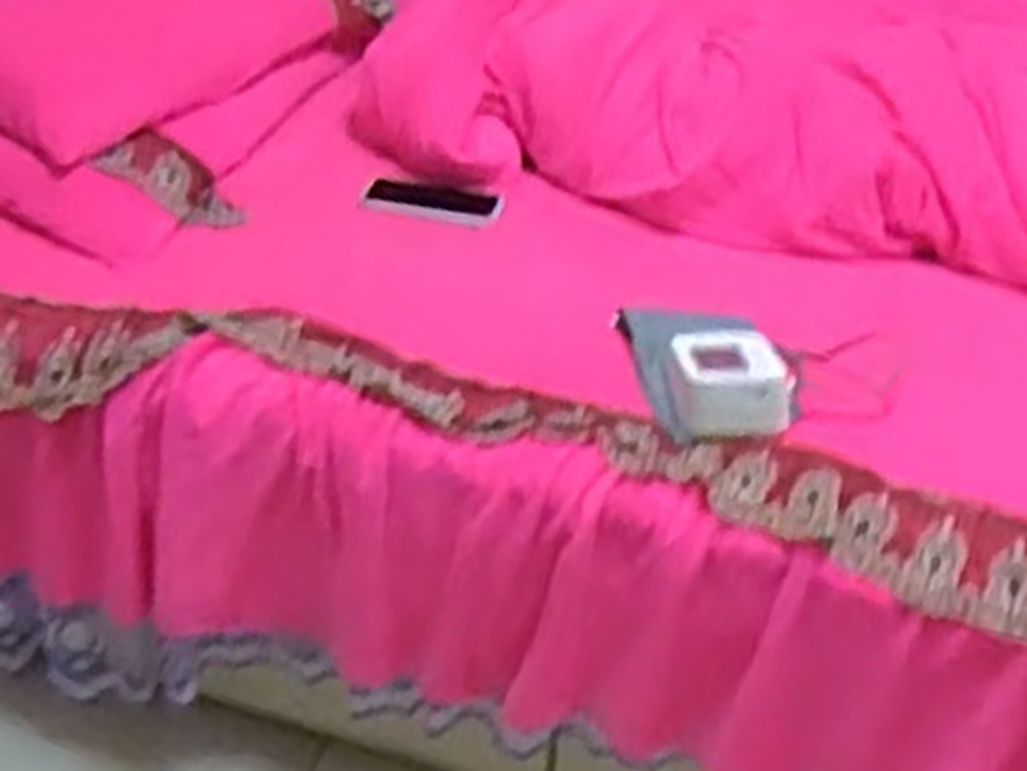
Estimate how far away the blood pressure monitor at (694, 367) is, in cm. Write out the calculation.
Edge pixels: (635, 374), (794, 374)
Actual size ≈ 16.7 cm
Size in the image = 794 - 635 = 159 px
Focal length ≈ 1520 px
Depth = focal length * actual size / size in the image = 1520 * 16.7 / 159 = 159.6 cm
